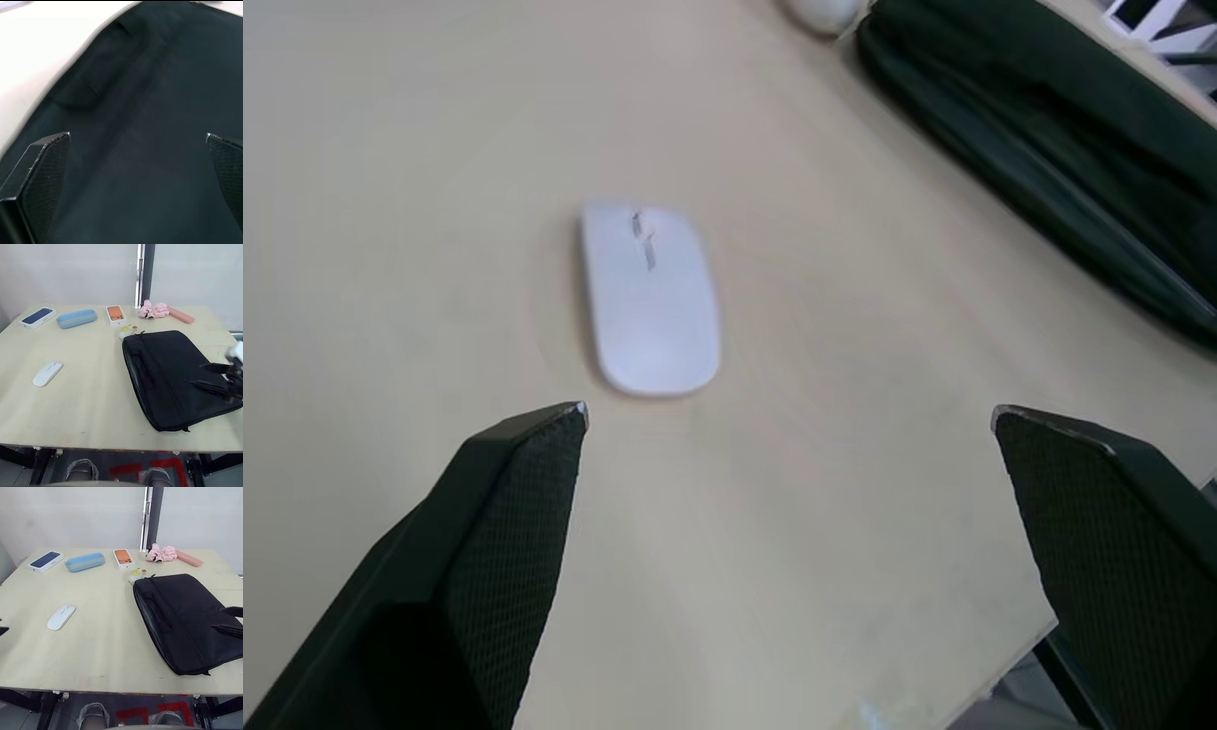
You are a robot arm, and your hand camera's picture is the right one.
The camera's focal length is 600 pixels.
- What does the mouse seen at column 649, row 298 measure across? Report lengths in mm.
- ~59mm.
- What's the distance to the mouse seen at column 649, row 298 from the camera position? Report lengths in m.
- ~0.272m.
